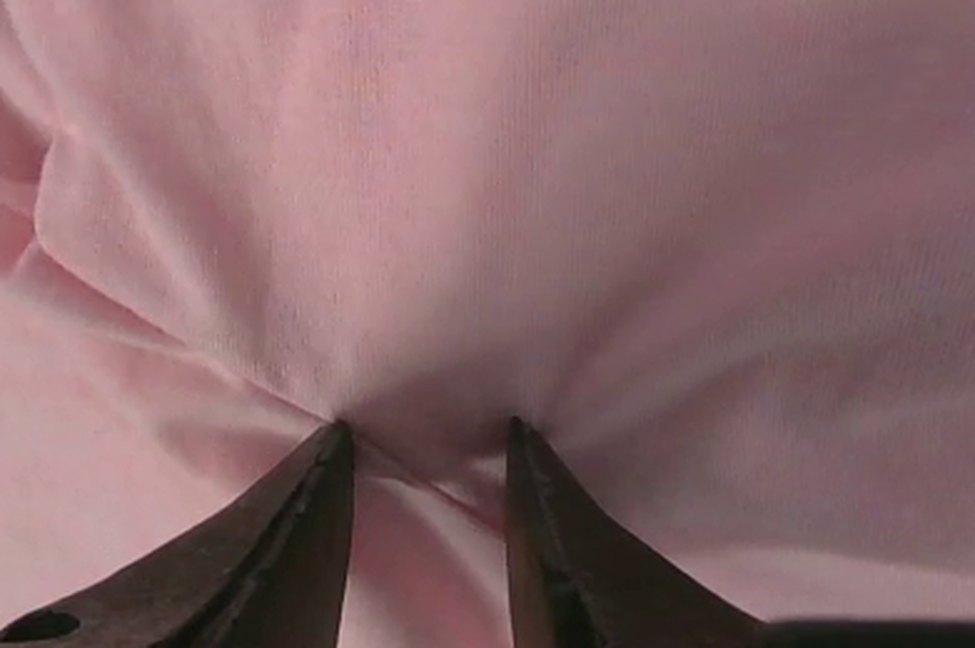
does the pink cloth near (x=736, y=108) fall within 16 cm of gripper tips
yes
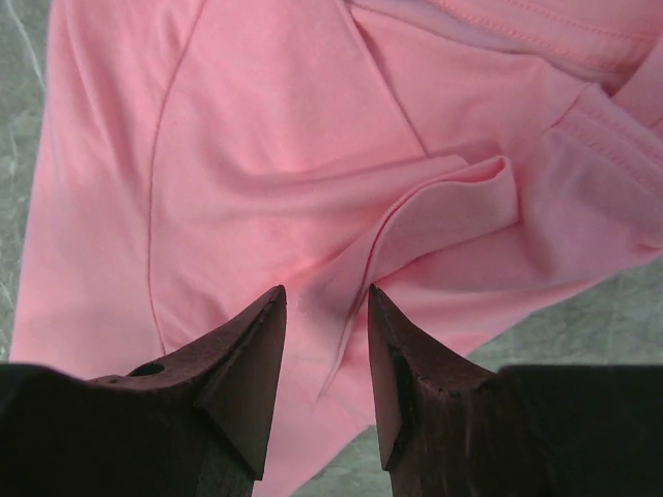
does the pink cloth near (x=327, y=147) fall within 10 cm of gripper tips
yes
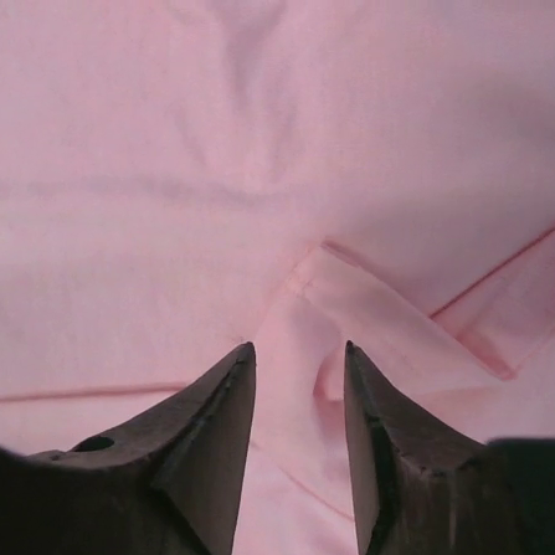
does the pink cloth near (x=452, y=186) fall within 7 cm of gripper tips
no
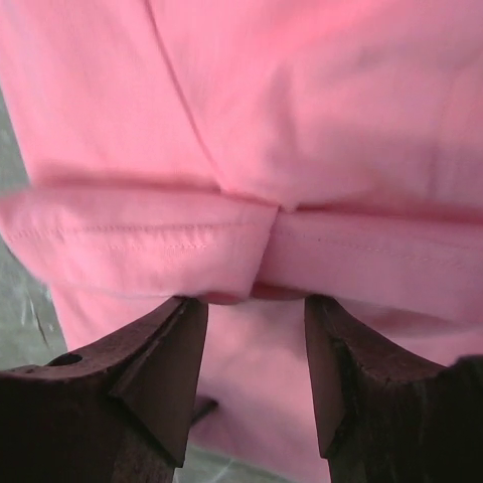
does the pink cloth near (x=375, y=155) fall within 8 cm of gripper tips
yes
